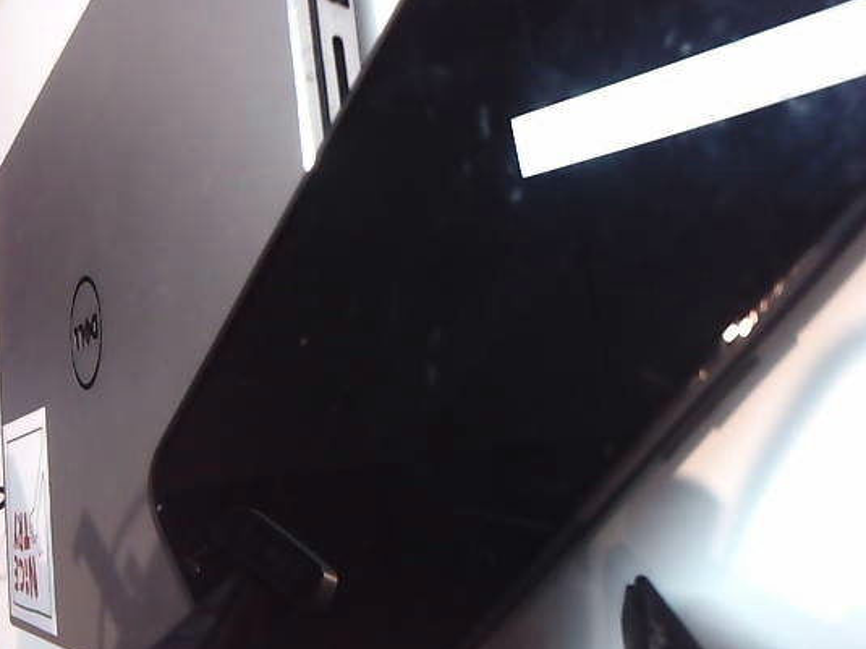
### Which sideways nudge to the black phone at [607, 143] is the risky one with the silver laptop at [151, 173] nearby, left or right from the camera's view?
Left

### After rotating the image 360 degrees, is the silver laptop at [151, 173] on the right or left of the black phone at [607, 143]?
Left

